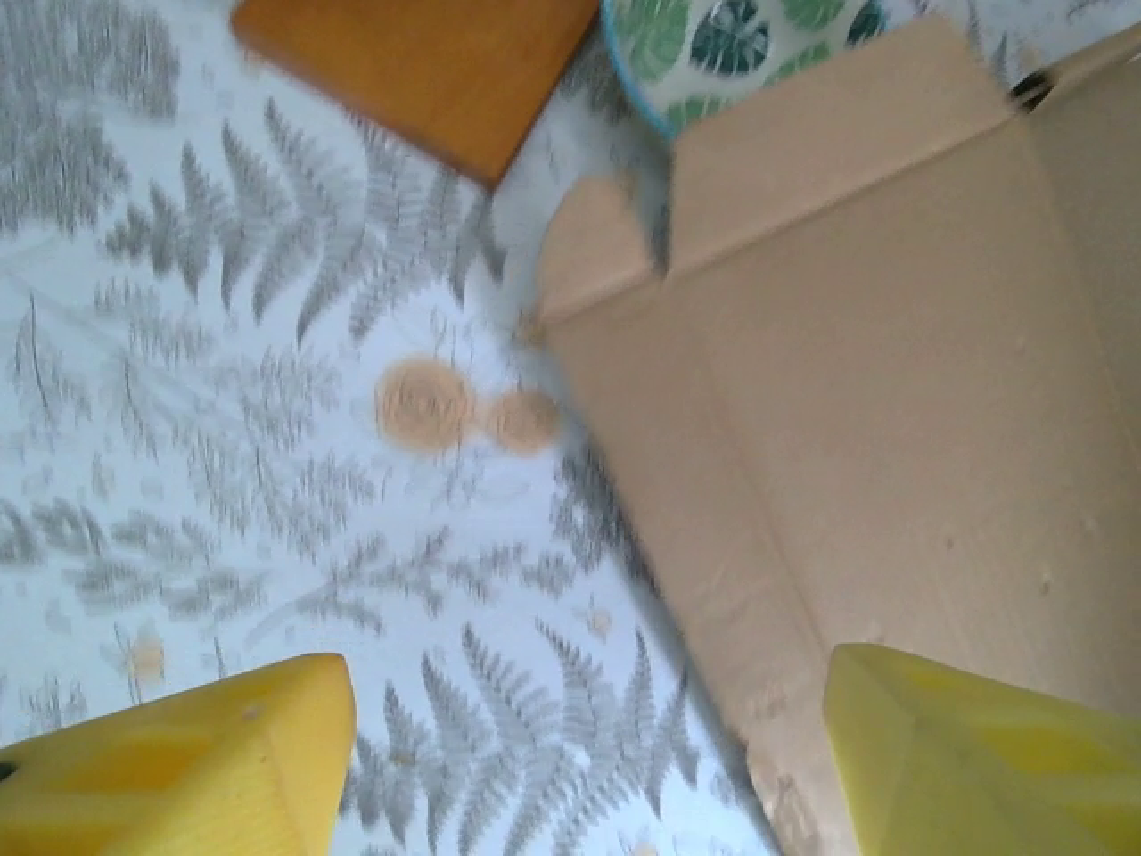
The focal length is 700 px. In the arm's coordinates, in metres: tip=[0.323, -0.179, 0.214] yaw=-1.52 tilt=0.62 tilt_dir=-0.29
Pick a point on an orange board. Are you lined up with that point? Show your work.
Orange board: pixel (419, 63)
Going straight down, the gripper lands at: (476, 576)
Gap right in the picture ≈ -0.026 m
Gap up in the picture ≈ 0.208 m
Picture right, in the arm's axes = (cos(yaw), sin(yaw)) = (cos(-1.52), sin(-1.52)) = (0.051, -0.999)
Picture up, in the arm's axes = (-sin(yaw), cos(yaw)) = (0.999, 0.051)
Move = gap right × picture right + gap up × picture up = -0.026 × (0.051, -0.999) + 0.208 × (0.999, 0.051) = (0.206, 0.037) m
Target = tip + move = (0.323, -0.179) + (0.206, 0.037) = (0.529, -0.142) m
Length of the move = √(0.206² + 0.037²) = 0.209 m
Lined up (within 0.02 m)? 0.209 ≥ 0.02, so no
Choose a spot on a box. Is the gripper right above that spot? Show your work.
Box: pixel (856, 393)
Going straight down, the gripper lands at: (476, 576)
Gap right in the picture ≈ 0.137 m
Gap up in the picture ≈ 0.067 m
Picture right, in the arm's axes = (cos(yaw), sin(yaw)) = (cos(-1.52), sin(-1.52)) = (0.051, -0.999)
Picture up, in the arm's axes = (-sin(yaw), cos(yaw)) = (0.999, 0.051)
Move = gap right × picture right + gap up × picture up = 0.137 × (0.051, -0.999) + 0.067 × (0.999, 0.051) = (0.074, -0.133) m
Target = tip + move = (0.323, -0.179) + (0.074, -0.133) = (0.397, -0.312) m
Length of the move = √(0.074² + (-0.133)²) = 0.152 m
Lined up (within 0.02 m)? 0.152 ≥ 0.02, so no
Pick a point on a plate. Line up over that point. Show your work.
Plate: pixel (714, 36)
Going straight down, the gripper lands at: (476, 576)
Gap right in the picture ≈ 0.105 m
Gap up in the picture ≈ 0.240 m
Picture right, in the arm's axes = (cos(yaw), sin(yaw)) = (cos(-1.52), sin(-1.52)) = (0.051, -0.999)
Picture up, in the arm's axes = (-sin(yaw), cos(yaw)) = (0.999, 0.051)
Move = gap right × picture right + gap up × picture up = 0.105 × (0.051, -0.999) + 0.240 × (0.999, 0.051) = (0.245, -0.093) m
Target = tip + move = (0.323, -0.179) + (0.245, -0.093) = (0.568, -0.272) m
Length of the move = √(0.245² + (-0.093)²) = 0.262 m
Lined up already (within 0.02 m)? 0.262 ≥ 0.02, so no
